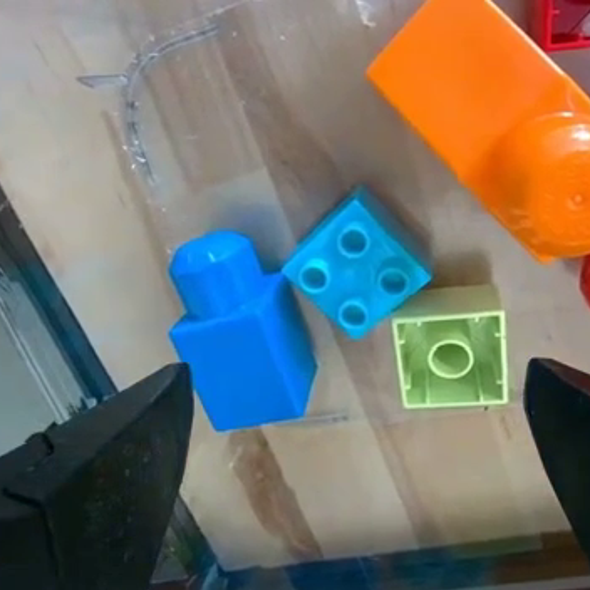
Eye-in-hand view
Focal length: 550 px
the light green brick at (448, 326) left or right of hand = Right.
the small teal brick at (359, 269) offset above or below gripper aim (wrist camera) = 0.3 in up.
TCP lateral offset to the blue brick at (240, 336) = 1.4 in left.
distance camera to the blue brick at (240, 336) = 6.4 in.
fingertip plane to the light green brick at (448, 326) = 2.1 in.
jaw tips to the small teal brick at (359, 269) forward along the gripper's pointing direction = 2.2 in.
